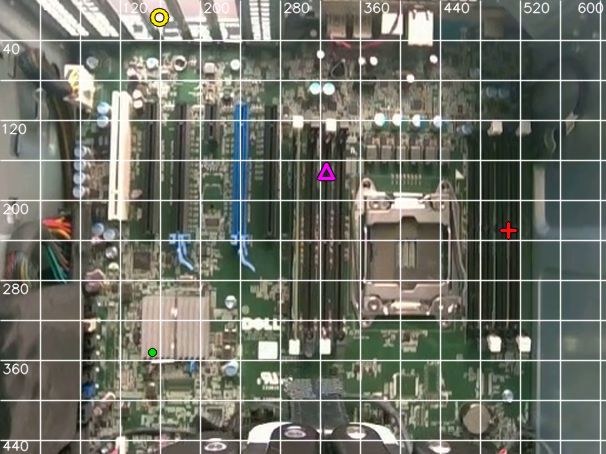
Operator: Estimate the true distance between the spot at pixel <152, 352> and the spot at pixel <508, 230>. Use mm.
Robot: 265 millimetres
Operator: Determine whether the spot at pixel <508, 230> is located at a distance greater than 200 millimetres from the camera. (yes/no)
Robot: yes
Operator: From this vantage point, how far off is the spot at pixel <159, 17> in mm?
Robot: 297 millimetres
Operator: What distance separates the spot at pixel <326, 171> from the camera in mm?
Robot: 340 millimetres
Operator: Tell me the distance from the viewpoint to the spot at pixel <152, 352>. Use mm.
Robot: 324 millimetres
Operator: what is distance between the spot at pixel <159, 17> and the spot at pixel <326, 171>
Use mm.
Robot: 149 millimetres
